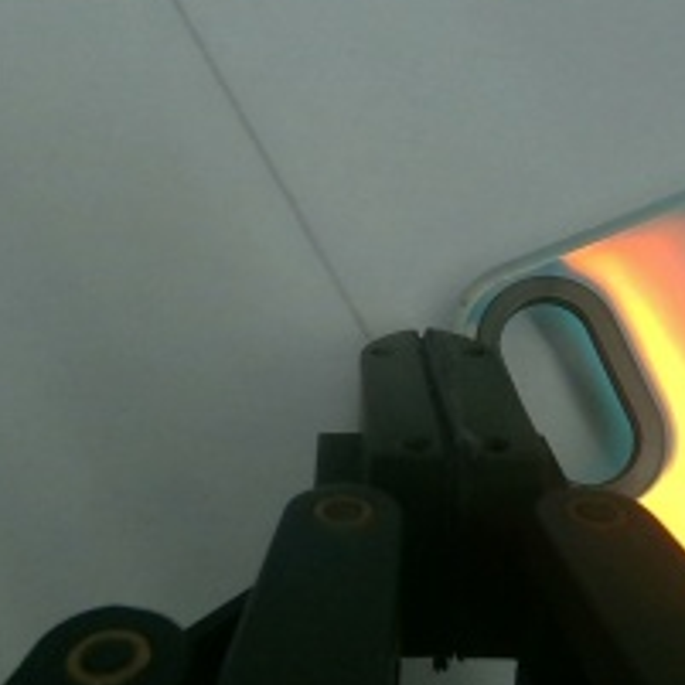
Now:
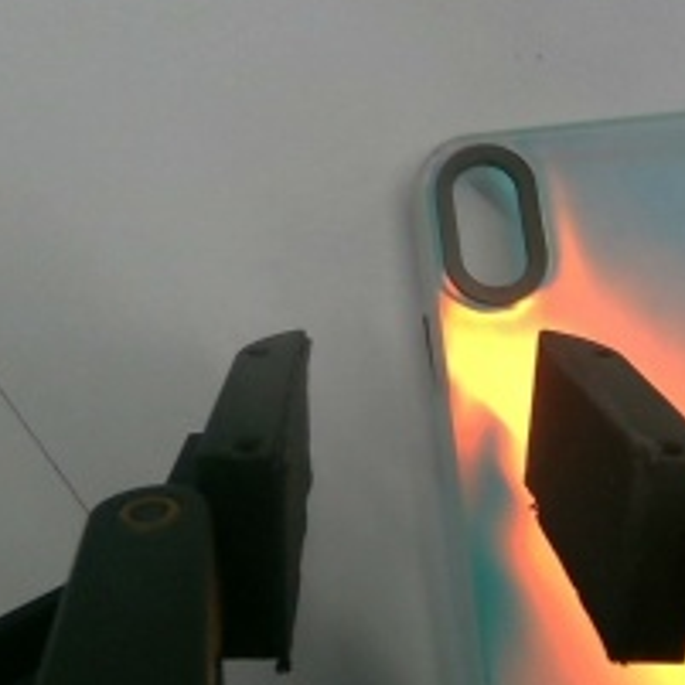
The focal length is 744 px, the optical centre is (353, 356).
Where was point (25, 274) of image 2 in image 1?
[438, 248]
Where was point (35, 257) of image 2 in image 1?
[453, 228]
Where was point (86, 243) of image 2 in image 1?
[523, 221]
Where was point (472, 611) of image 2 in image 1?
out of view
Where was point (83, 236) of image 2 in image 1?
[518, 211]
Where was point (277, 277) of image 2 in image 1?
out of view
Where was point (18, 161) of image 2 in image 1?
[439, 99]
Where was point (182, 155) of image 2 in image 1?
[659, 124]
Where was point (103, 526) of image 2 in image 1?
on the gripper
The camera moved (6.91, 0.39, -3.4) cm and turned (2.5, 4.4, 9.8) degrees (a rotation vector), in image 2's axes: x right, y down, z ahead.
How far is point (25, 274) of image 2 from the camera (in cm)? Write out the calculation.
Same point in image 1: (438, 248)
Lens distortion: small
With the camera's turn undone = (438, 248) rotated by (-2.5, -4.4, -9.8) degrees = (364, 273)
Parallax in x = 364 - 25 = 339 px
Pixels from centre = 364 - 353 = 11 px
Depth = (focal length * move right - pixels from centre * move ahead) / parallax = (744 * 6.91 - 11 * (-3.4)) / 339 = (5141.04 - (-37.4)) / 339 = 5178.44 / 339 = 15.3 cm
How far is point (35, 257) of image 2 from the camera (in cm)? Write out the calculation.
Same point in image 1: (453, 228)
Lens distortion: small
With the camera's turn undone = (453, 228) rotated by (-2.5, -4.4, -9.8) degrees = (375, 252)
Parallax in x = 375 - 35 = 340 px
Pixels from centre = 375 - 353 = 22 px
Depth = (focal length * move right - pixels from centre * move ahead) / parallax = (744 * 6.91 - 22 * (-3.4)) / 340 = (5141.04 - (-74.8)) / 340 = 5215.84 / 340 = 15.3 cm
